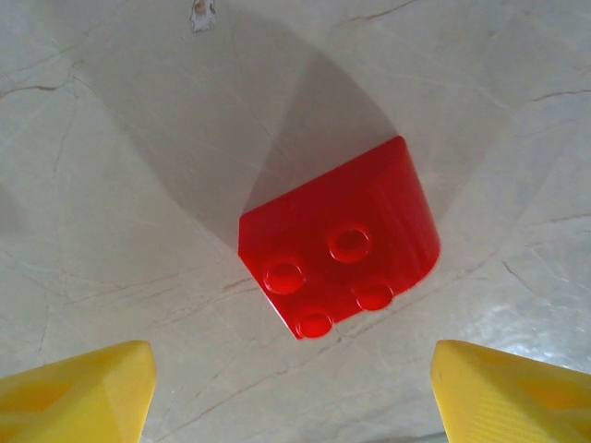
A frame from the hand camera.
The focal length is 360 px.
From the image, the width of the red lego located at (x=333, y=248) is estimated at 5cm.
From the lens, the red lego located at (x=333, y=248) is about 8cm away.
